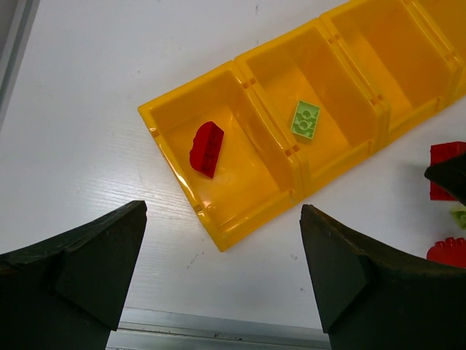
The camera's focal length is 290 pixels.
[request] Suppose the red brick at (206, 147) stays put and the yellow-green brick at (305, 119) gets nudged away from it. Seen from the camera, does the yellow-green brick at (305, 119) slide right or left?
[reply] Right.
[request] If the image were cropped to keep only x >= width / 2, would the yellow-green brick at (305, 119) be cut out?
[reply] No.
